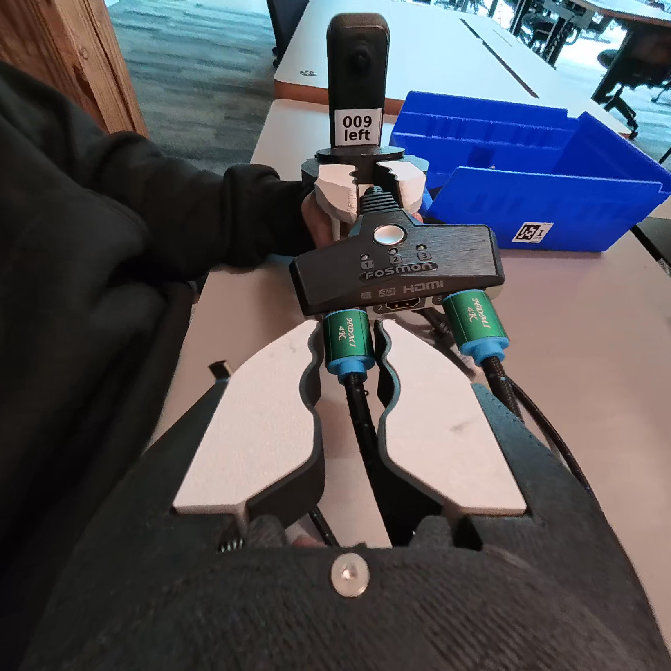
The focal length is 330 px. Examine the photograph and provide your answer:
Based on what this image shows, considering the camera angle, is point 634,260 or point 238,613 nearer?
point 238,613

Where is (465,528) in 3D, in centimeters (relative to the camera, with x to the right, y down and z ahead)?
(2.5, 3.7, 6.0)

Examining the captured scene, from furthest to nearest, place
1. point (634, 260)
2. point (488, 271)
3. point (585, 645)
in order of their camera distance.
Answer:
1. point (634, 260)
2. point (488, 271)
3. point (585, 645)

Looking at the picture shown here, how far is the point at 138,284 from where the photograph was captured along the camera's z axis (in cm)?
28.9

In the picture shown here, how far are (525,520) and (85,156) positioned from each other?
1.368 ft

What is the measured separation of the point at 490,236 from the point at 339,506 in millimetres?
190

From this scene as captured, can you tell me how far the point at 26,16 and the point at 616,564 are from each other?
2.968 feet

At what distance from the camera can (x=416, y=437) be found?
0.249 feet

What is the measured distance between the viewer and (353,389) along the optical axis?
4.86 inches

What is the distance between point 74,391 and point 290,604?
0.205m

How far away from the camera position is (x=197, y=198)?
32.5cm

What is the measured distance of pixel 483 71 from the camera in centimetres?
87.6

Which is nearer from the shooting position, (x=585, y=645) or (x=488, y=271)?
(x=585, y=645)

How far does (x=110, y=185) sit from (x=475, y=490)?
15.20 inches

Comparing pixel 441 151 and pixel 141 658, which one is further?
pixel 441 151

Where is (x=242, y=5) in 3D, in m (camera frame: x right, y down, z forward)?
(-1.105, -3.983, 4.199)

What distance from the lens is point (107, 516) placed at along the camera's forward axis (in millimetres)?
62

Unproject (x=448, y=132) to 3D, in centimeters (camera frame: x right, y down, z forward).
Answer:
(16.7, -29.4, 48.3)

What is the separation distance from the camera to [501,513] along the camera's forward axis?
6.0cm

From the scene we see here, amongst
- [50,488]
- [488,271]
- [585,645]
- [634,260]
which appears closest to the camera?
[585,645]

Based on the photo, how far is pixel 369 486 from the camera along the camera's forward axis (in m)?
0.230

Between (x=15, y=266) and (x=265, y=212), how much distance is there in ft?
0.619

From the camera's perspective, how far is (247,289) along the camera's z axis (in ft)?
1.104
